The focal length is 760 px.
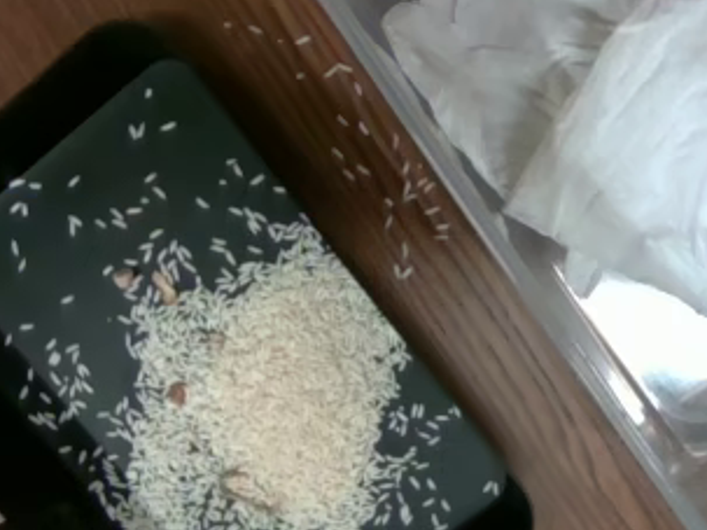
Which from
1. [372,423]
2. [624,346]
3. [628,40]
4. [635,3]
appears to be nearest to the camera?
[628,40]

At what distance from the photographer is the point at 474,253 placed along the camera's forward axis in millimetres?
332

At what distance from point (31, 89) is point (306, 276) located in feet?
0.426

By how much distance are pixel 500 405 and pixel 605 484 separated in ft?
0.203

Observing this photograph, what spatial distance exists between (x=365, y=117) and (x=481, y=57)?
0.203ft

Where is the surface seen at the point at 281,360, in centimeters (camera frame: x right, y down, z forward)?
(-3.2, 4.4, 35.1)

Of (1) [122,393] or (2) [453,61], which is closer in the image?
(2) [453,61]

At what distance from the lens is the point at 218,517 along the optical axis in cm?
36.8

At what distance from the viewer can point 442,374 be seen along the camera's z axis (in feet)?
1.126

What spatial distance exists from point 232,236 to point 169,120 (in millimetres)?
57

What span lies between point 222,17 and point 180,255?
0.105 metres

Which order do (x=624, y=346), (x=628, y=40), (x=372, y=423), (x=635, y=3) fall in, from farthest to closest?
(x=372, y=423) → (x=624, y=346) → (x=635, y=3) → (x=628, y=40)

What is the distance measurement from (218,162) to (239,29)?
58 mm

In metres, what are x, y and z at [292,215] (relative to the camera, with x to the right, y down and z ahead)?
(-0.026, -0.021, 0.340)

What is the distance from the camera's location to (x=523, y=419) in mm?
340

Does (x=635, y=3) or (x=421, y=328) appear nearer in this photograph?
(x=635, y=3)

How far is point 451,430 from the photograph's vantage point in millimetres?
344

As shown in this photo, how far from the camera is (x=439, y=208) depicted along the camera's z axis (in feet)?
1.091

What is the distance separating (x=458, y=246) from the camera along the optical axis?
1.094ft

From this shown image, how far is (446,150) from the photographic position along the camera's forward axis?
26.1cm

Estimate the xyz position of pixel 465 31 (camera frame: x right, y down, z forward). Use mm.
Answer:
(44, -91, 295)

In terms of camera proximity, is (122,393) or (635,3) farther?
(122,393)

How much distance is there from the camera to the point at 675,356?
321mm
